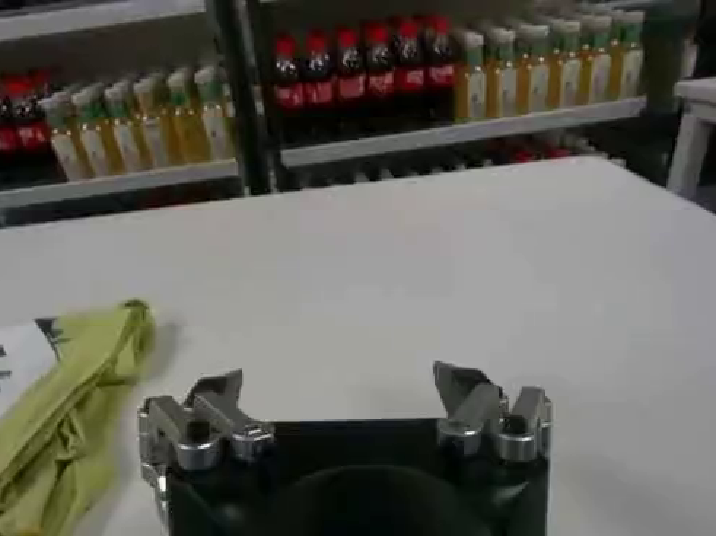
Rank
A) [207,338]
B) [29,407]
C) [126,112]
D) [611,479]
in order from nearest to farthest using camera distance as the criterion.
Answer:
[611,479] < [29,407] < [207,338] < [126,112]

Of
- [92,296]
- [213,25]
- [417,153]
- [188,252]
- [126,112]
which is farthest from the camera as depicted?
[417,153]

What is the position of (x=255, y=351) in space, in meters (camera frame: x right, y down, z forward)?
(-0.078, 0.064, 0.364)

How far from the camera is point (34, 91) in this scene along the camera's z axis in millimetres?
1100

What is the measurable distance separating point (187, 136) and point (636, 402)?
3.618 feet

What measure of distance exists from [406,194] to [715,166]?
7.373 feet

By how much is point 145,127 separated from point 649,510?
1181 millimetres

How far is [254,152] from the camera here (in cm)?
105.4

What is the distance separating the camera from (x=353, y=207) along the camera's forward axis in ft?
2.002

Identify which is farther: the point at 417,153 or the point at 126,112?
the point at 417,153

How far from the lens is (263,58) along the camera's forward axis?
3.636 feet

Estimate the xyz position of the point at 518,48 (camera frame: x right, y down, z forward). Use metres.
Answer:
(0.372, -0.510, 1.152)

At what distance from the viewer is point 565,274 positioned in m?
0.423

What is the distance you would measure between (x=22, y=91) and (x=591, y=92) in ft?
4.418

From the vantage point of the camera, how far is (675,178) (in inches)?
44.14

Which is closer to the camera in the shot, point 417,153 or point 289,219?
point 289,219

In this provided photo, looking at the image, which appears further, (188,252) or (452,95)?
(452,95)

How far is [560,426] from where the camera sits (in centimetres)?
27.8

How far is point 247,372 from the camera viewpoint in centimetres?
34.3

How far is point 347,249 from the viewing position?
0.507 m

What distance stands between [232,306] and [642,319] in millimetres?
324

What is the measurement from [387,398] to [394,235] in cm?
24.8

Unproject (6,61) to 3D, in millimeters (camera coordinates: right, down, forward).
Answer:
(-962, -564, 1263)
